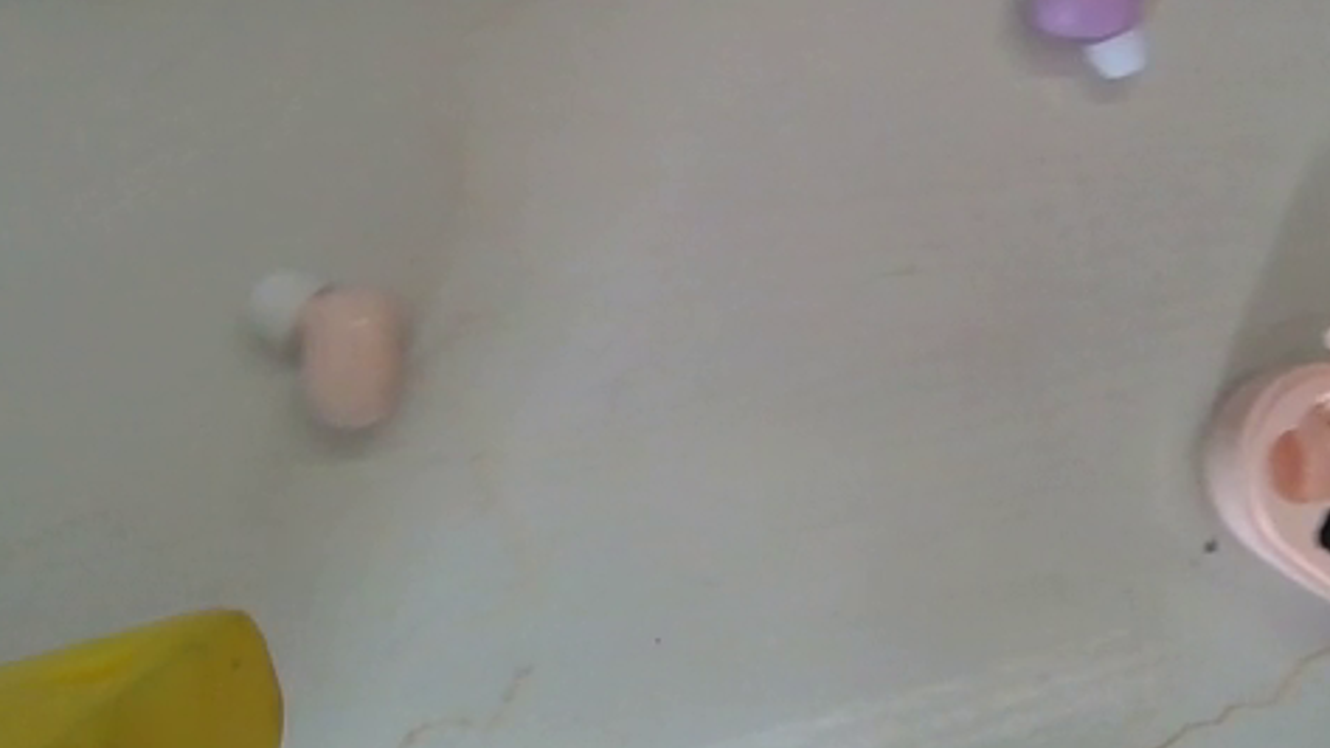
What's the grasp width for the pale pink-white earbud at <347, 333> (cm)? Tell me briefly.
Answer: I'd say 2.3 cm.
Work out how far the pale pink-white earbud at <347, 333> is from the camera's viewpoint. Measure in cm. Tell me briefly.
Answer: Somewhere near 17.2 cm.
